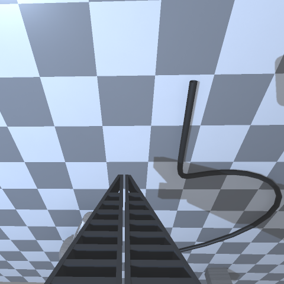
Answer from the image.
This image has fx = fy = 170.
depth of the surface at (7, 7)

roughly 9.5 centimetres

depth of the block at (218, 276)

roughly 32.8 centimetres

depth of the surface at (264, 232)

roughly 26.4 centimetres

